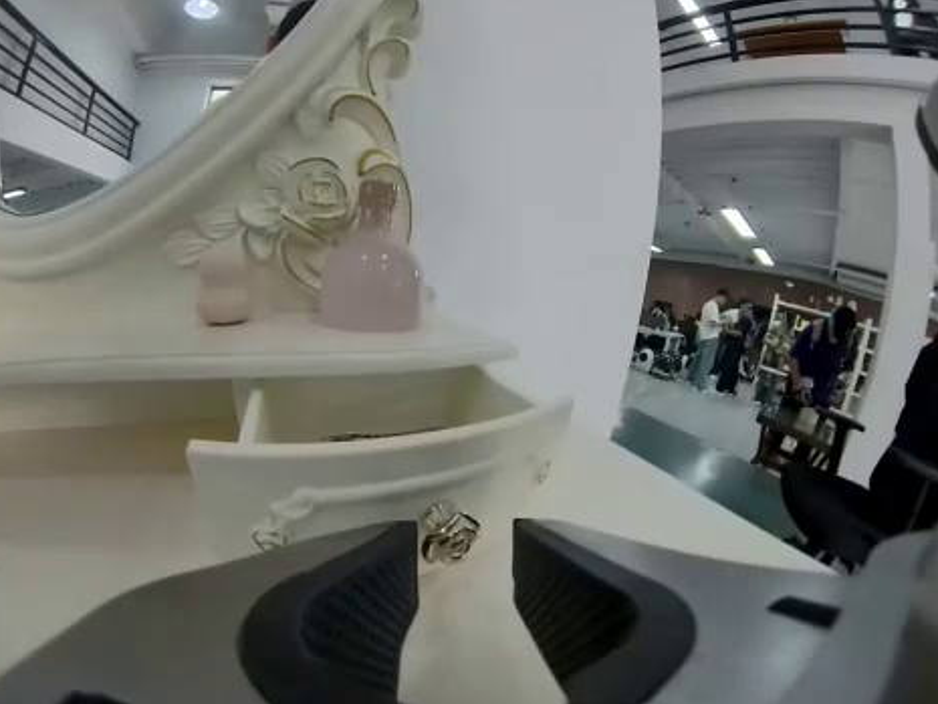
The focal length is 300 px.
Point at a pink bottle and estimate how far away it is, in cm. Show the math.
Position in the image: (368, 279)
Endpoints: (329, 256), (412, 256)
Size in the image = 412 − 329 = 83 px
Actual size ≈ 5.8 cm
Distance from the camera = focal length × actual size / size in the image = 300 × 5.8 / 83 = 21.0 cm
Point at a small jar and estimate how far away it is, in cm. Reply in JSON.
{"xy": [224, 287], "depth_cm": 17.1}
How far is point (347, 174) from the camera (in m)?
0.227
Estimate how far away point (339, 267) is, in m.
0.194
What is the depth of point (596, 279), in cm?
51.4
